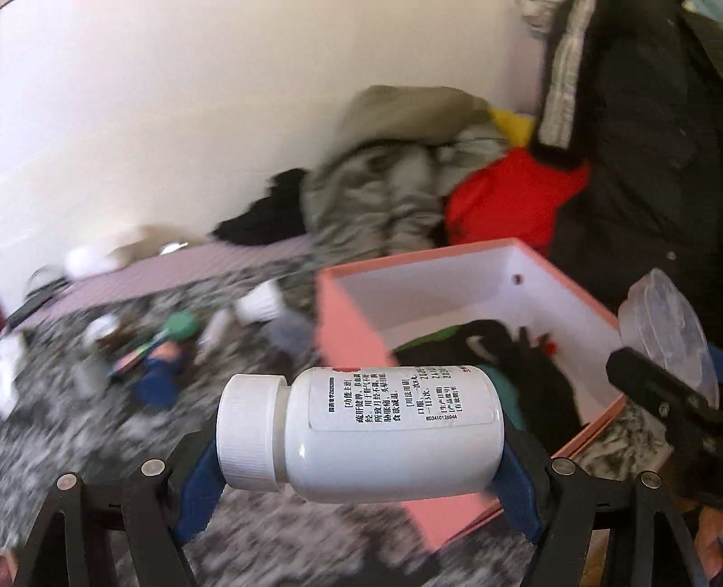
closer: point (x=135, y=156) or point (x=437, y=453)	point (x=437, y=453)
point (x=424, y=189) z-depth	51.4 cm
point (x=498, y=162) camera distance	50.1 cm
farther from lens, point (x=241, y=117) or point (x=328, y=351)	point (x=241, y=117)
point (x=337, y=341) distance from lens	32.6 cm
3D dist point (x=241, y=117) to point (x=424, y=189)	45.8 cm
